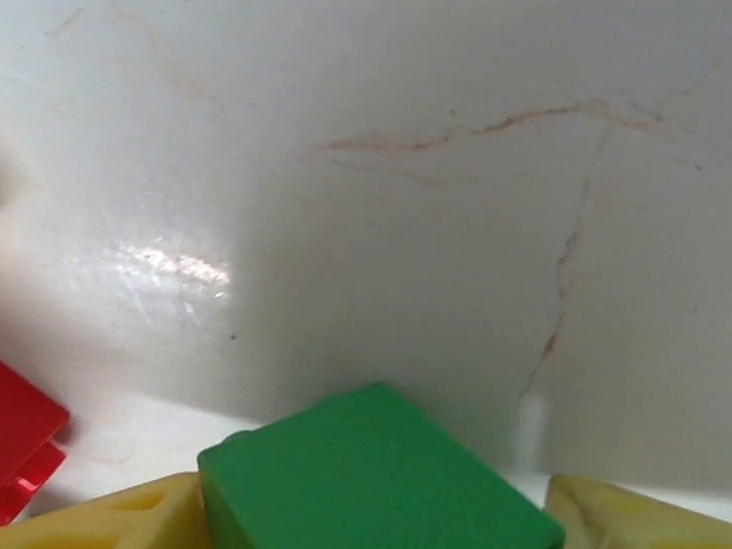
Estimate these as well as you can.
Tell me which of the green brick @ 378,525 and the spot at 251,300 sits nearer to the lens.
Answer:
The green brick @ 378,525
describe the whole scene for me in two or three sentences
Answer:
the camera looks at a glossy white-grey surface with thin reddish-brown vein-like lines and a bright light reflection on the left. at the bottom, a green block is between two yellow gripper fingers. part of a red block shows at the lower left edge.
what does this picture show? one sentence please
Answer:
a green block sits between two yellow gripper fingers above a pale, shiny surface with reddish-brown veins, with part of a red block at the left edge.
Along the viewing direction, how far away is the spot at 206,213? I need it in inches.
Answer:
3.6 in
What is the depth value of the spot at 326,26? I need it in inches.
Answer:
3.1 in
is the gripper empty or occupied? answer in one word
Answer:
occupied
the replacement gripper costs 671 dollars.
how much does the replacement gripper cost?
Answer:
it costs 671 dollars.
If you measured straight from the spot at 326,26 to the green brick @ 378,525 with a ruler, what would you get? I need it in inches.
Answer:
2.5 in
